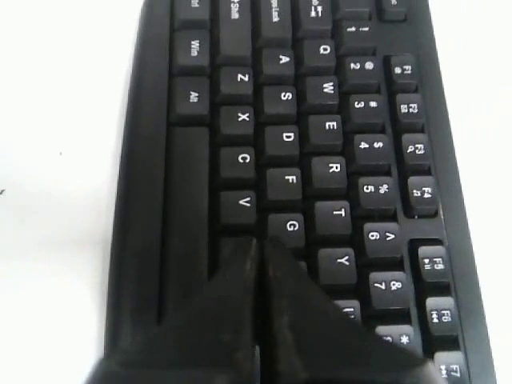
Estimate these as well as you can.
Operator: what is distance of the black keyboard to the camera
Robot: About 17.1cm
